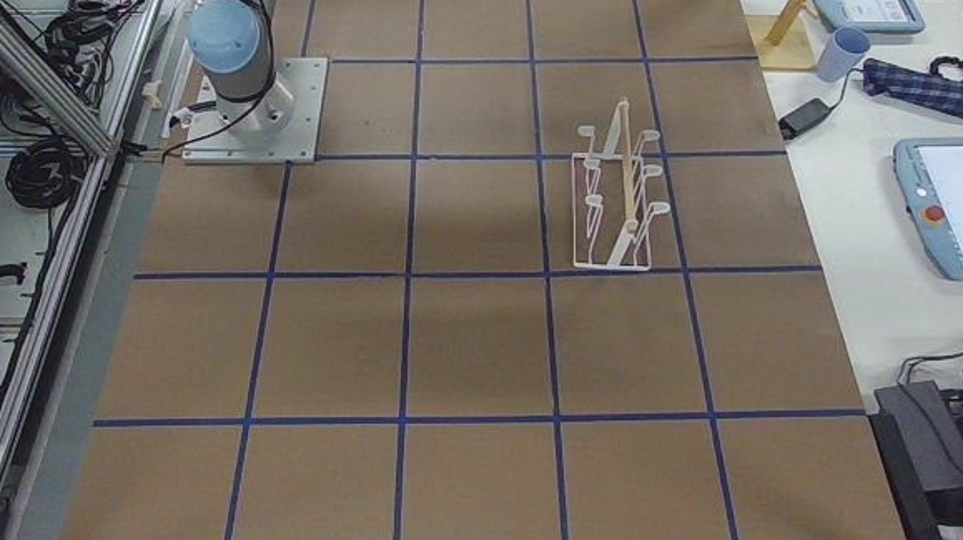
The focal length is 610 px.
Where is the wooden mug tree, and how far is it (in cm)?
(782, 40), 140.0 cm
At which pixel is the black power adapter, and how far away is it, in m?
(814, 110), 1.301 m
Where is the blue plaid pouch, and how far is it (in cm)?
(948, 87), 129.7 cm
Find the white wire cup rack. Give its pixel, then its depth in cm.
(612, 213), 111.4 cm
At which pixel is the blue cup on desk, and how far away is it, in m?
(847, 45), 1.305 m
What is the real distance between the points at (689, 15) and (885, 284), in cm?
66.4
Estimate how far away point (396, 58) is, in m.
1.303
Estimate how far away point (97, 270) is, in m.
1.945
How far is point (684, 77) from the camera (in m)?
1.270
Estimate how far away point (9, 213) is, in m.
1.862
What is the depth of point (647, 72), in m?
1.276
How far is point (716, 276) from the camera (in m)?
1.056
